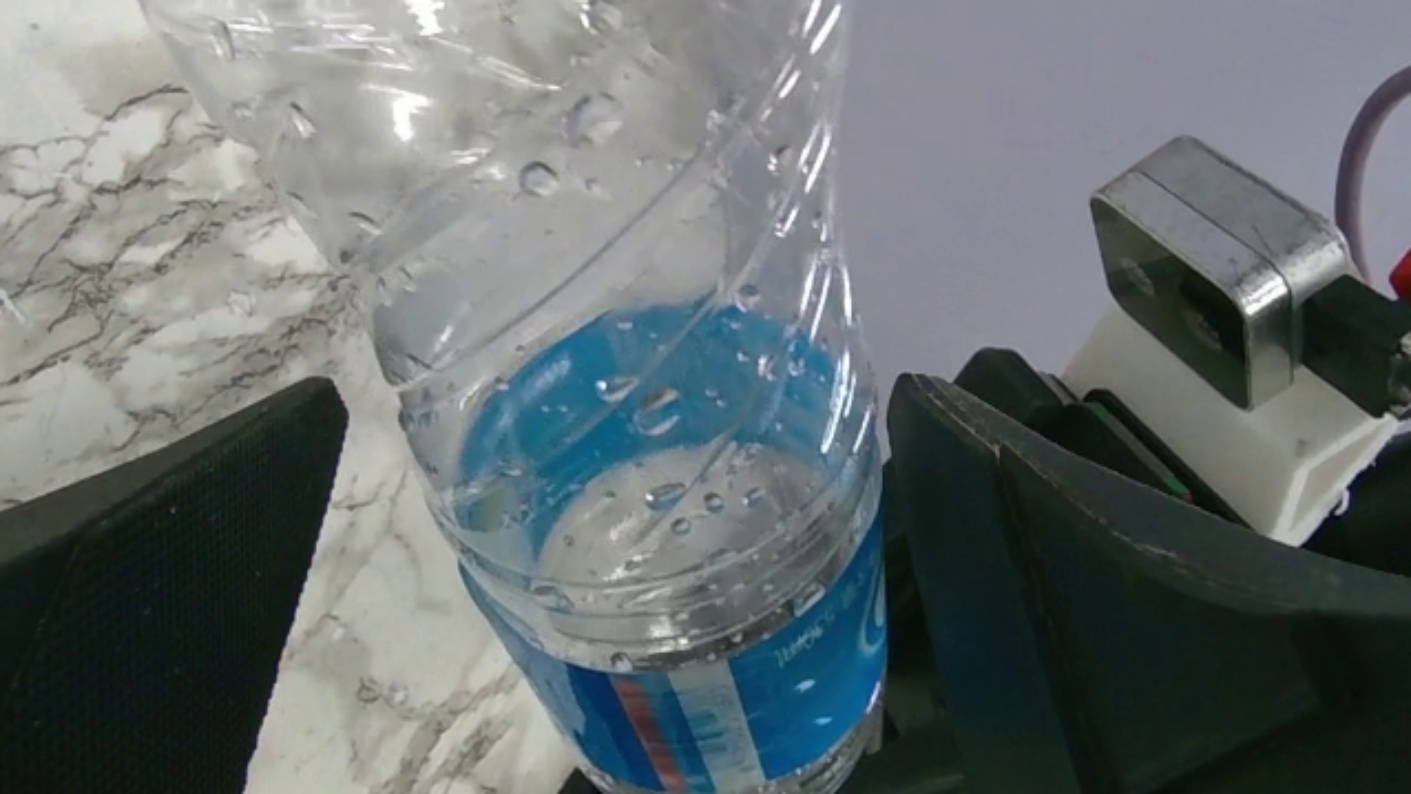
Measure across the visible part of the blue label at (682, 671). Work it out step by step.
True size ≈ 5.1 cm
Edge pixels: (538, 693), (886, 642)
Apparent size = sqrt((886 - 538)^2 + (693 - 642)^2) = 352 px
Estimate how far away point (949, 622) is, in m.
0.123
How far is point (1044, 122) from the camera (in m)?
0.709
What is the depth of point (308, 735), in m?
0.323
